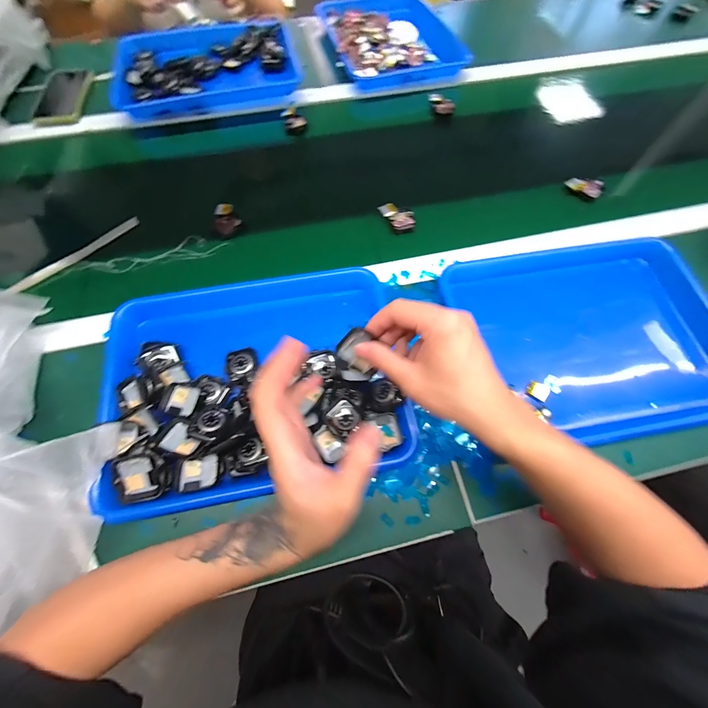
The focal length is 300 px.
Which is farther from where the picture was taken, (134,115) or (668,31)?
(668,31)

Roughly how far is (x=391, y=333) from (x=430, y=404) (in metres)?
0.074

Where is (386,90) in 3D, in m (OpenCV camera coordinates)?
(0.063, -0.507, 0.578)

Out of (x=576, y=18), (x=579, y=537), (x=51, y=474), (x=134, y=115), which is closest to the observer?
(x=579, y=537)

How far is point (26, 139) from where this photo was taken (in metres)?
0.552

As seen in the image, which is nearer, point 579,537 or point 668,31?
point 579,537

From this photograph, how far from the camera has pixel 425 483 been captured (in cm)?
32.8

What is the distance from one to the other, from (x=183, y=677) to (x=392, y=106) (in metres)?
1.093

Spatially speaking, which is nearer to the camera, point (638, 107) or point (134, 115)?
point (134, 115)

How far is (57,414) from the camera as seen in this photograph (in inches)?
14.37

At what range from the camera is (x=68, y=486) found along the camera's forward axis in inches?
11.67

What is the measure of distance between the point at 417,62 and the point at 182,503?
848 millimetres

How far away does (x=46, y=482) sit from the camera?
0.282 meters

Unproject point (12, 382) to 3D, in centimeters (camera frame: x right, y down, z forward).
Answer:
(-37.9, 3.1, 33.3)

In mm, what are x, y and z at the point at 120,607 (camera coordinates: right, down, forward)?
(-181, 196, 232)

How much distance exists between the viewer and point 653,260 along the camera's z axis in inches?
16.10

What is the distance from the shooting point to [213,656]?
531 millimetres

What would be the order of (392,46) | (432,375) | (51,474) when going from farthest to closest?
(392,46) > (51,474) > (432,375)

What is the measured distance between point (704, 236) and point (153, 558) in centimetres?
78.1

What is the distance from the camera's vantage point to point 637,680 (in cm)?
18.4

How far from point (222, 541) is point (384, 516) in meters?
0.159

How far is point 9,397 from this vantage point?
0.329 metres

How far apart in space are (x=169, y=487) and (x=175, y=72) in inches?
27.31
